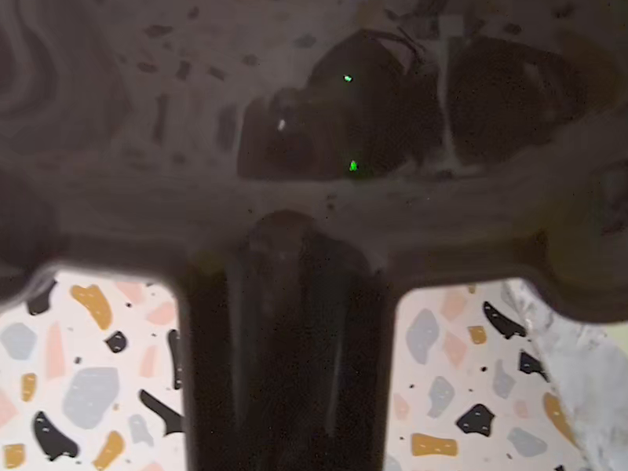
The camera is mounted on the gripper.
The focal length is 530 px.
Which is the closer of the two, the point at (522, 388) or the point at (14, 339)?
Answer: the point at (14, 339)
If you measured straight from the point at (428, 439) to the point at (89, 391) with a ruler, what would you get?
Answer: approx. 13.9 in
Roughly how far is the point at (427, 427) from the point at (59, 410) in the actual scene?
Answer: approx. 14.9 in
